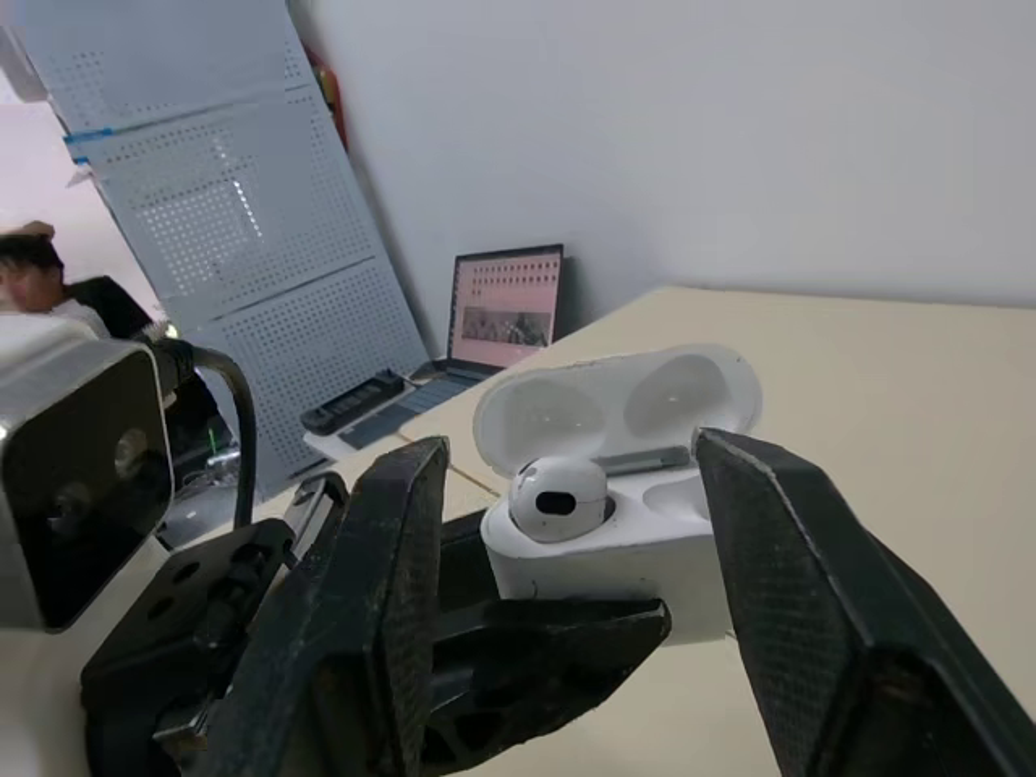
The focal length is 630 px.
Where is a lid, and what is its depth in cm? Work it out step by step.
Pixel: (617, 405)
Endpoints: (475, 431), (758, 383)
Apparent span = √((758 − 475)² + (431 − 383)²) = 287 px
Actual span ≈ 5.3 cm
Depth = focal length × actual span ÷ apparent span = 630 × 5.3 ÷ 287 = 11.6 cm
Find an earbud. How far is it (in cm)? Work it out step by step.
Pixel: (559, 492)
Endpoints: (509, 500), (607, 500)
Apparent span = 607 − 509 = 98 px
Actual span ≈ 1.7 cm
Depth = focal length × actual span ÷ apparent span = 630 × 1.7 ÷ 98 = 10.9 cm
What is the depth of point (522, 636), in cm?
10.4
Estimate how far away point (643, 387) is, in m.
0.119
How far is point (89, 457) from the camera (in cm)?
10.3
